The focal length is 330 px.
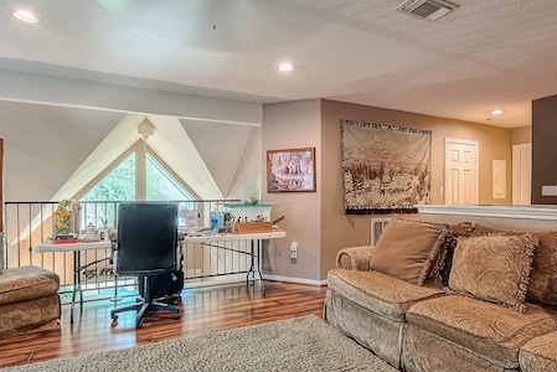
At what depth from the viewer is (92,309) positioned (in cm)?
325

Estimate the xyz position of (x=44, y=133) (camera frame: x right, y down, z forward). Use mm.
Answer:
(-3018, -674, 4090)

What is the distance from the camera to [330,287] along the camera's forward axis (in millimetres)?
2869

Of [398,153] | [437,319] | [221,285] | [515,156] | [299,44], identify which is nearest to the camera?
[437,319]

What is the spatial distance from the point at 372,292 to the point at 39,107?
4223 millimetres

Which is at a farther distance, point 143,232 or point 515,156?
point 515,156

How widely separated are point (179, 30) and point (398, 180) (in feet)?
12.2

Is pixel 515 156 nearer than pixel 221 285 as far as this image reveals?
No

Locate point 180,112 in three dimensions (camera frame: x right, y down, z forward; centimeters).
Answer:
(-123, -92, 405)

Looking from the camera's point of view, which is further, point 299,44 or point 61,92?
point 61,92

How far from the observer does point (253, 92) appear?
403cm

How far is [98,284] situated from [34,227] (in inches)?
95.8

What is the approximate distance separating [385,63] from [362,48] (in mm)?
450

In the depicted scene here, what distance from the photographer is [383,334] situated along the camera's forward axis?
2.24 m

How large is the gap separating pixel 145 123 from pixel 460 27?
453 centimetres

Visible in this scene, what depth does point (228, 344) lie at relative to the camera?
246 cm

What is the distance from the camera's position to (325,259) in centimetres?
434

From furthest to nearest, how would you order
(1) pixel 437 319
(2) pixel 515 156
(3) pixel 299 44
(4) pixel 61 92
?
(2) pixel 515 156, (4) pixel 61 92, (3) pixel 299 44, (1) pixel 437 319

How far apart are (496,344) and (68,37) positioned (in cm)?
345

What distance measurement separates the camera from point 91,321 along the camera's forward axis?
9.62ft

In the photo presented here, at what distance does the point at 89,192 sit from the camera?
600cm

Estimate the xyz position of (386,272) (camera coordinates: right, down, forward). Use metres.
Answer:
(0.88, 0.71, 2.70)

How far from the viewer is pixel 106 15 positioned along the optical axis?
2218 millimetres
